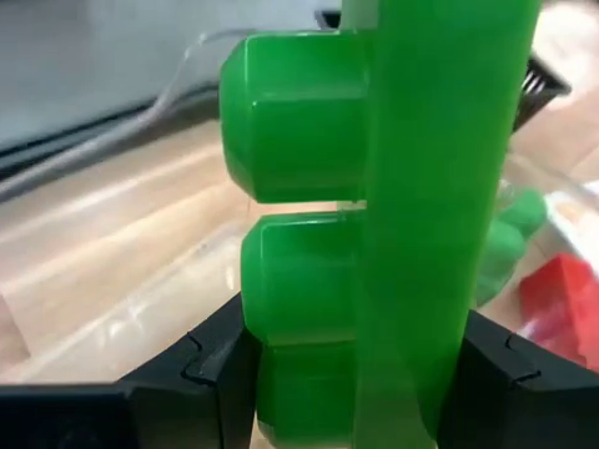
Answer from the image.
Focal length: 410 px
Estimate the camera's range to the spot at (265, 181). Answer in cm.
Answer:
Around 6.7 centimeters.
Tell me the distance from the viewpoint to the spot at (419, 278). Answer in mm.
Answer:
Around 64 millimeters.
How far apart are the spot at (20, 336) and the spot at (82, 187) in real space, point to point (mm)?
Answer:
Around 90 millimeters.
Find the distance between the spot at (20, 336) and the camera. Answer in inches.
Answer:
Around 7.0 inches.
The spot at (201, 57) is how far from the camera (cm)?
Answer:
Around 30.9 centimeters.
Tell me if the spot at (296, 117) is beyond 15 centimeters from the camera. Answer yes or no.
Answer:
No.
